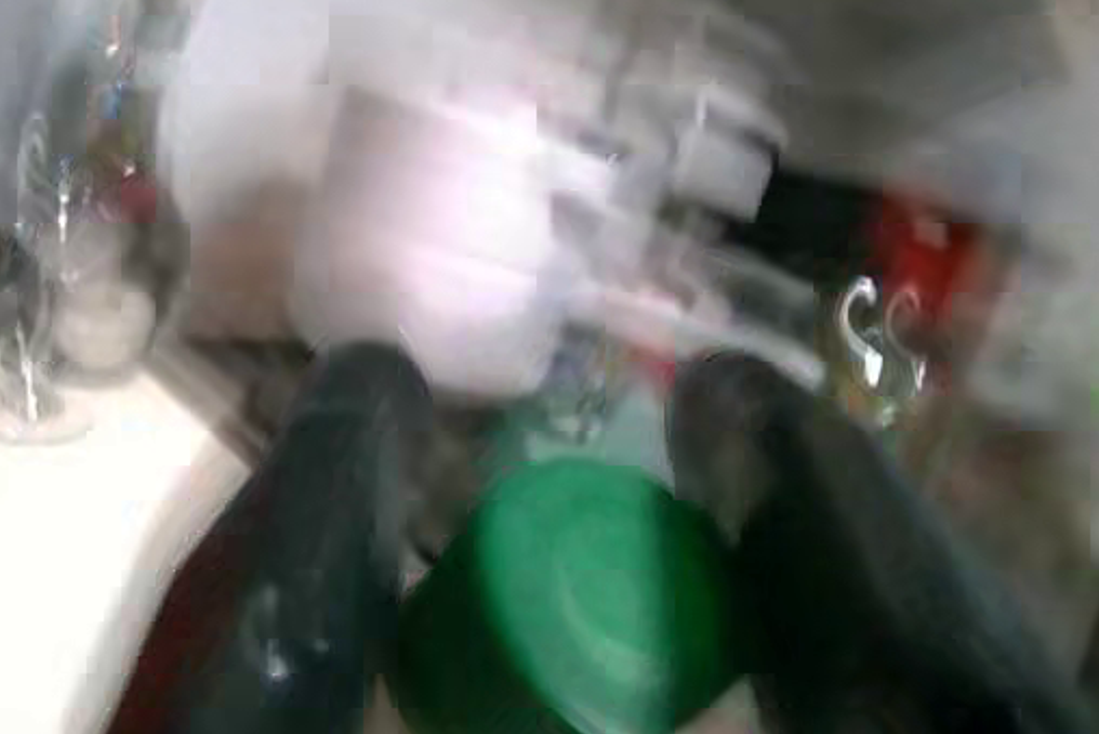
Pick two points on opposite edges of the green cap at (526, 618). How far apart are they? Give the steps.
Physical size: about 2.9 cm
Opposite edges: (403, 618), (738, 618)
Apparent size = 738 - 403 = 335 px
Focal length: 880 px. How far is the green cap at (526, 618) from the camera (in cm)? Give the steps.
Distance = focal length * physical size / apparent size = 880 * 2.9 / 335 = 7.6 cm
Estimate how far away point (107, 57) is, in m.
0.491
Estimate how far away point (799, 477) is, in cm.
7.4
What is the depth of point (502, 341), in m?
0.532
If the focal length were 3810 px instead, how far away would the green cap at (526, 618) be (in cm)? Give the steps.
Distance = focal length * physical size / apparent size = 3810 * 2.9 / 335 = 33.0 cm
